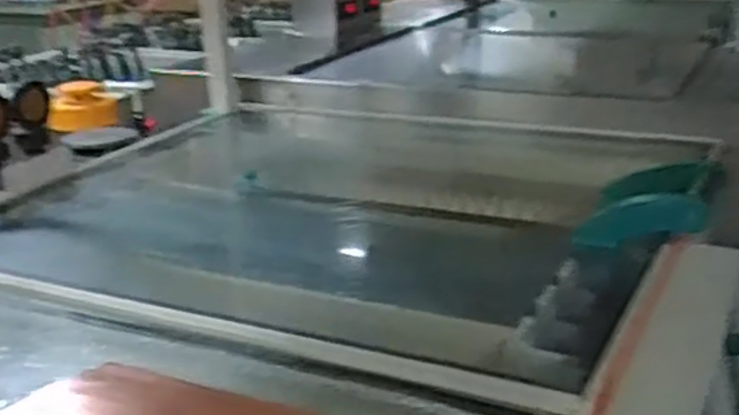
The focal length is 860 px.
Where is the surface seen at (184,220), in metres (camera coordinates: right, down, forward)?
(-0.306, 0.023, 1.421)

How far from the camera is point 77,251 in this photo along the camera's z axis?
121.5 centimetres

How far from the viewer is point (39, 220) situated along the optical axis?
1302 mm

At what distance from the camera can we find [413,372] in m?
0.79

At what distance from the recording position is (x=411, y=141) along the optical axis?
1749mm

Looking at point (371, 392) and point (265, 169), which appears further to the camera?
point (265, 169)

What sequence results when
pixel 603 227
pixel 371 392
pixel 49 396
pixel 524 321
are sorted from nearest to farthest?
pixel 49 396 < pixel 371 392 < pixel 524 321 < pixel 603 227

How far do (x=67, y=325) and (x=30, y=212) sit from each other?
0.48 meters

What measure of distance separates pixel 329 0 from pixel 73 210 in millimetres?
1239

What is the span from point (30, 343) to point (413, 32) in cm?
166.6

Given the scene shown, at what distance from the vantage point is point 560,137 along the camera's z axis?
162.1 centimetres

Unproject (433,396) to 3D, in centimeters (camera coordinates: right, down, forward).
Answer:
(5.7, 16.9, 75.7)

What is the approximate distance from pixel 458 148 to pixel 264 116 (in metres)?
0.42

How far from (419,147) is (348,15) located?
91.1 cm

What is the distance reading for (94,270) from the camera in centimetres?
115.9

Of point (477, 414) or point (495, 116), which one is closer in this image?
point (477, 414)

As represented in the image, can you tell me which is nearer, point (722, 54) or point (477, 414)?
point (477, 414)

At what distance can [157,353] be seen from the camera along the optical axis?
85.7 cm

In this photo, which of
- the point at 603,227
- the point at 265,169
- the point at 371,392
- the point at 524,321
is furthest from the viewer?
the point at 265,169

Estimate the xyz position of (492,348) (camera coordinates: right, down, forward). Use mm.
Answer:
(126, 146, 880)

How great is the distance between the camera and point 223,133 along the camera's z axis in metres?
1.87

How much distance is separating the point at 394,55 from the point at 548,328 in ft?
4.75

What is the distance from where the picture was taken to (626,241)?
3.458 ft
